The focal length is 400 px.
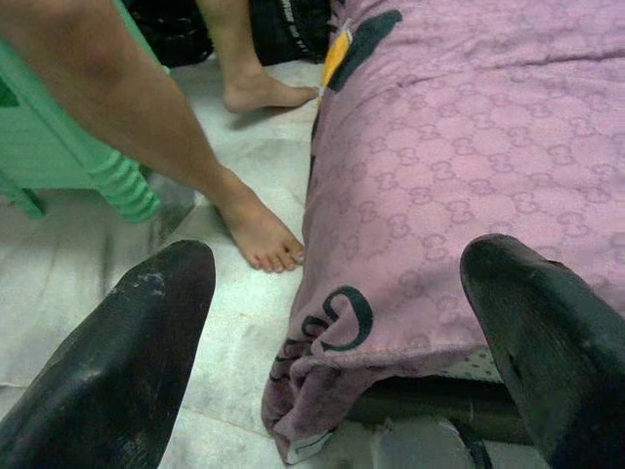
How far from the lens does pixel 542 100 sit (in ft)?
0.815

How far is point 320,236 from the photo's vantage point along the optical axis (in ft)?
0.926

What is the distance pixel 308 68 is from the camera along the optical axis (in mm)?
1080

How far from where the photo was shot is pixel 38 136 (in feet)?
2.260

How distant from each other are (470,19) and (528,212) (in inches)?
8.39

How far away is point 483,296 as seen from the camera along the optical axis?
0.295 ft

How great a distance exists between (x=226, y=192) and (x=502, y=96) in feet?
1.608

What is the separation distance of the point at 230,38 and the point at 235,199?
14.08 inches

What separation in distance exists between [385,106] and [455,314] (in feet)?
0.544

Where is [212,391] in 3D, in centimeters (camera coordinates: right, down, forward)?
(-16.0, 25.0, 63.1)

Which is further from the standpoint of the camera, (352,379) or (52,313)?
(52,313)

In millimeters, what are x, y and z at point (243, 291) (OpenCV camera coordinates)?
(-127, 105, 724)

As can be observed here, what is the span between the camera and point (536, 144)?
8.97 inches

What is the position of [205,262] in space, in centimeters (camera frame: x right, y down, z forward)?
(-2.6, 0.7, 9.7)

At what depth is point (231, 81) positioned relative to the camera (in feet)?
2.814

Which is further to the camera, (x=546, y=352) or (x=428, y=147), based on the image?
(x=428, y=147)

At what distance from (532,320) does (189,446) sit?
64.2cm

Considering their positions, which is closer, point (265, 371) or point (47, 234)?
point (265, 371)

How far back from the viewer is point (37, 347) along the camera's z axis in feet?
2.348

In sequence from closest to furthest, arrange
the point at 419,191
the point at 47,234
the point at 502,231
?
the point at 502,231 < the point at 419,191 < the point at 47,234

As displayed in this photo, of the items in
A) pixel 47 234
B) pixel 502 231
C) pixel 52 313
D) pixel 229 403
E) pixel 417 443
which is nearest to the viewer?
pixel 502 231

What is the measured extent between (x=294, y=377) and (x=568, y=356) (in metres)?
0.268

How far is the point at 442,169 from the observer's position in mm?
232
